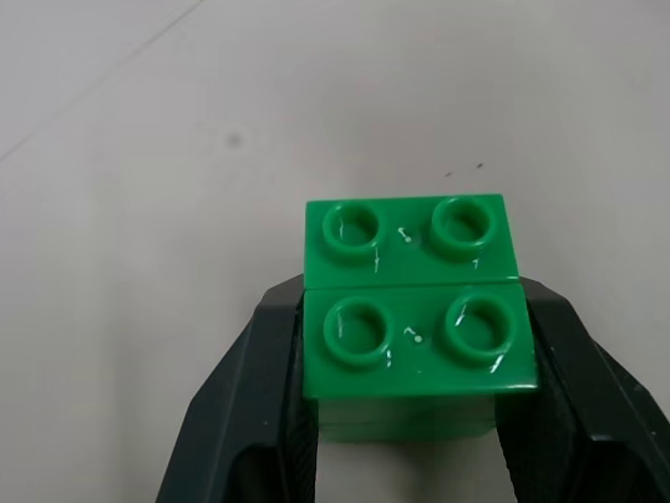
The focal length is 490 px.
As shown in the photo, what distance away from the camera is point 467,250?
2.90 inches

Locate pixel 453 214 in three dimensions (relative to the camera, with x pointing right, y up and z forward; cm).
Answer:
(1.9, 0.6, 7.9)

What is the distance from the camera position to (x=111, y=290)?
0.400ft

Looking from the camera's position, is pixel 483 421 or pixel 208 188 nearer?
pixel 483 421

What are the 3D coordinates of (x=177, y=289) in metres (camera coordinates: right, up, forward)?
(-0.038, -0.009, 0.120)

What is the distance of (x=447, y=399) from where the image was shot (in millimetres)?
68

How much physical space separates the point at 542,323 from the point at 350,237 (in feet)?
0.107

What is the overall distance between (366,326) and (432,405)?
0.049 feet

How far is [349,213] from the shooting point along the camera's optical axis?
8.1 centimetres

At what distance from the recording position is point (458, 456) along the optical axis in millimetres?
87

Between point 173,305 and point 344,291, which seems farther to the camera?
point 173,305

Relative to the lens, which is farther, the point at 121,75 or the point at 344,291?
the point at 121,75

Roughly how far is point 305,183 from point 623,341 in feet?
0.276

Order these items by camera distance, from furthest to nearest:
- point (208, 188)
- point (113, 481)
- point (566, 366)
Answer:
point (208, 188) > point (113, 481) > point (566, 366)

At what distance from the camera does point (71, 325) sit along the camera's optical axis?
0.118 meters

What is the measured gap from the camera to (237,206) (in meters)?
0.132

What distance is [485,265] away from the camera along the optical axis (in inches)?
2.96

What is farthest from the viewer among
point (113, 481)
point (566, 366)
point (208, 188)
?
point (208, 188)

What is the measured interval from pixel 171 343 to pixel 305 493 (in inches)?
2.10

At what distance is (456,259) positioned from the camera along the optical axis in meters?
0.075

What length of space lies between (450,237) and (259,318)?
0.105 ft

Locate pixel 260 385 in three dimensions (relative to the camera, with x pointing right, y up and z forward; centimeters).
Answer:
(-1.0, -1.7, 6.3)
